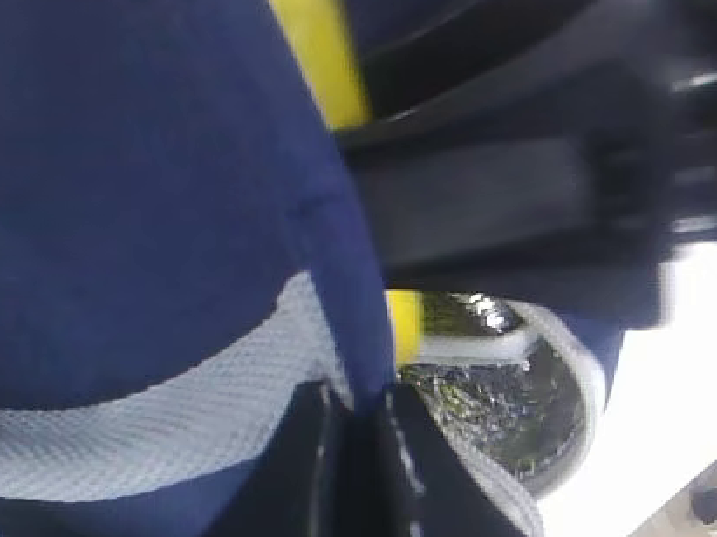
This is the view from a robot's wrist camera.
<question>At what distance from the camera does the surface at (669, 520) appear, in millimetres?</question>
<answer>1342 millimetres</answer>
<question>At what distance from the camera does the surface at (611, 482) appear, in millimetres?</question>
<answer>425 millimetres</answer>
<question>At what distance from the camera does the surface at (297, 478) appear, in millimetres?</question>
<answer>91 millimetres</answer>
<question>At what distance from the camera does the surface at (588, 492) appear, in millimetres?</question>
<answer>419 millimetres</answer>
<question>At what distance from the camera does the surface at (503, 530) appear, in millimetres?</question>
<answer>83 millimetres</answer>
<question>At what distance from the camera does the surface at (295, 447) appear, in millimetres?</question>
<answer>97 millimetres</answer>
